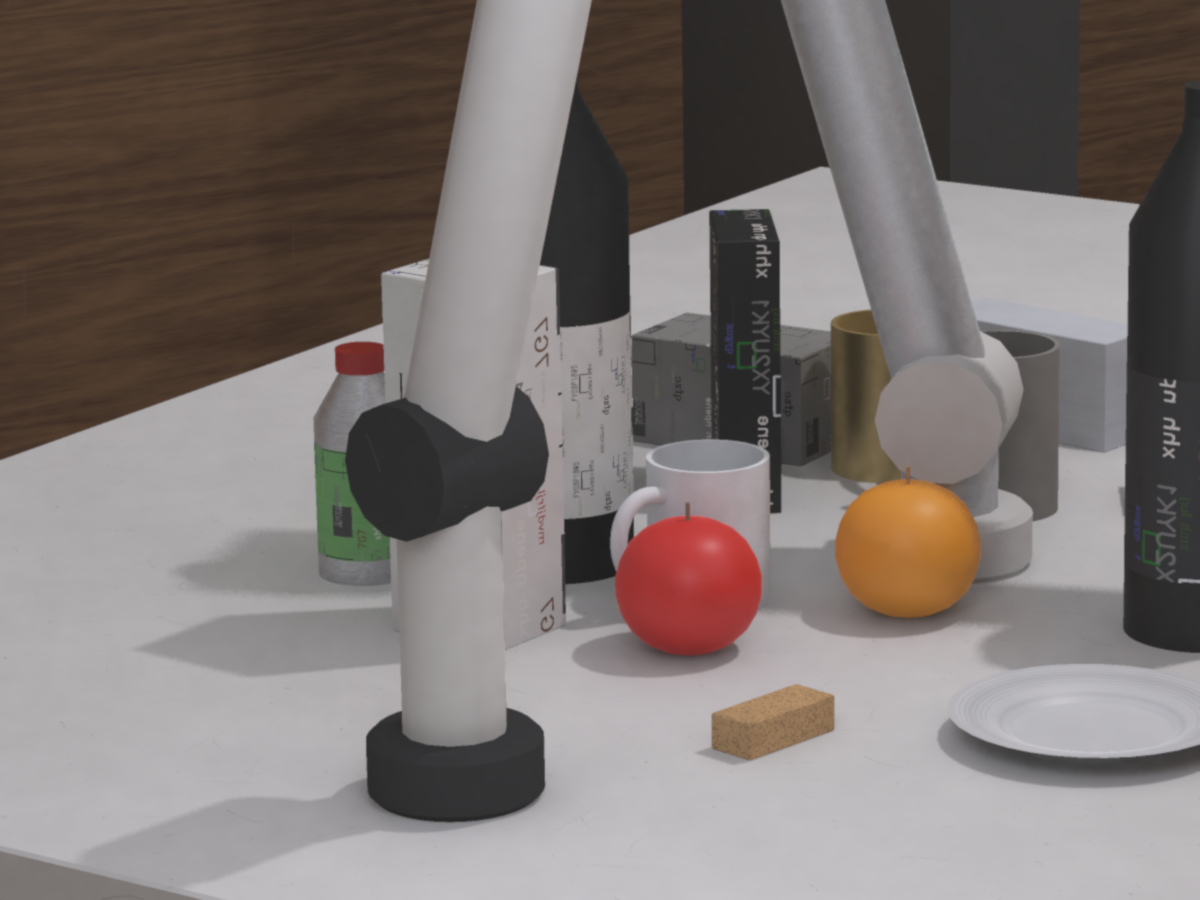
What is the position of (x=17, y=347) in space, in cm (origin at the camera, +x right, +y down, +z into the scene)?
(-71.1, -12.5, 549.6)

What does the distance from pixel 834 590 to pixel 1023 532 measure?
0.118 metres

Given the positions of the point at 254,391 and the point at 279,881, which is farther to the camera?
the point at 254,391

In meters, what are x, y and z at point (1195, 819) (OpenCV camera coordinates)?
(0.296, 0.184, 2.241)

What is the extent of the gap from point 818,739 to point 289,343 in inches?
133.95

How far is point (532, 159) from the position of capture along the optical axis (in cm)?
215.2

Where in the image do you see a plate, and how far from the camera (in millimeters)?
[1082,712], 2389 millimeters

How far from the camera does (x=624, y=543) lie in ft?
8.356

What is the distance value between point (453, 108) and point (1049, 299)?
8.430 ft

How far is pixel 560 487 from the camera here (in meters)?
2.538

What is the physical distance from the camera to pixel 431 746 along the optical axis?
226.2 centimetres

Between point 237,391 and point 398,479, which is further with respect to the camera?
point 237,391

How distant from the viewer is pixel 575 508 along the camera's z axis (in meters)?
2.626

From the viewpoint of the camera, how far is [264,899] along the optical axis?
2159mm

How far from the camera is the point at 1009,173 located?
423.6 cm

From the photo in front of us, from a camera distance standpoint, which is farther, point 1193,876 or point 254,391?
point 254,391

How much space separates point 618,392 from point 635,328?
1.982 ft

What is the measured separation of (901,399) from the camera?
8.548ft
